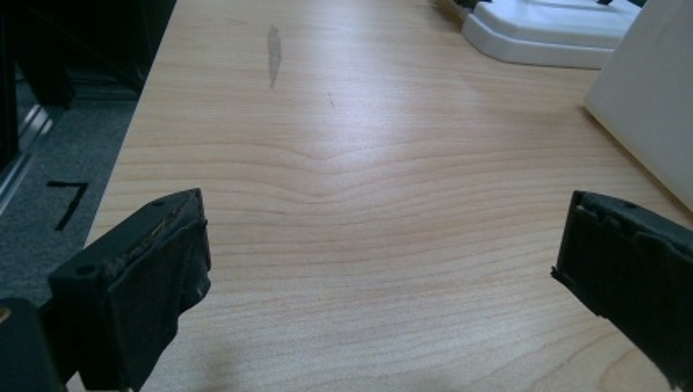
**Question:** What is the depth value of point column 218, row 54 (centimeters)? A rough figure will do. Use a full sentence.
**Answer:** The camera sees point column 218, row 54 at a depth of 23 cm.

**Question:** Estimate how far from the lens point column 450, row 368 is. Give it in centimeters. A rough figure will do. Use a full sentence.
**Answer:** From the lens, point column 450, row 368 is about 12 cm away.

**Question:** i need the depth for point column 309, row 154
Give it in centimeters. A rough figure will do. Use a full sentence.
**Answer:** The range from the camera to point column 309, row 154 is 18 cm.

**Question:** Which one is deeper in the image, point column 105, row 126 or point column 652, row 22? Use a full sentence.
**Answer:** Of the pair point column 652, row 22 and point column 105, row 126, the one farther out is point column 105, row 126.

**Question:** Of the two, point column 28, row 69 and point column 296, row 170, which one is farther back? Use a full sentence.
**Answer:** Comparing how far point column 28, row 69 and point column 296, row 170 are from the camera, the farther is point column 28, row 69.

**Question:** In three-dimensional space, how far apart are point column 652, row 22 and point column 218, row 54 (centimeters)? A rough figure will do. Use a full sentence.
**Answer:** From point column 652, row 22 to point column 218, row 54 it is 27 cm.

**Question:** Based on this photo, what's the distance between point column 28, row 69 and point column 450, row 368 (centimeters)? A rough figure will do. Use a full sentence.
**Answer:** A string stretched from point column 28, row 69 to point column 450, row 368 would measure 123 cm.

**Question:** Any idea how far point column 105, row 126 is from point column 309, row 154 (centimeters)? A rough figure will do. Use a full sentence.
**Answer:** The estimated distance from point column 309, row 154 to point column 105, row 126 is 103 cm.

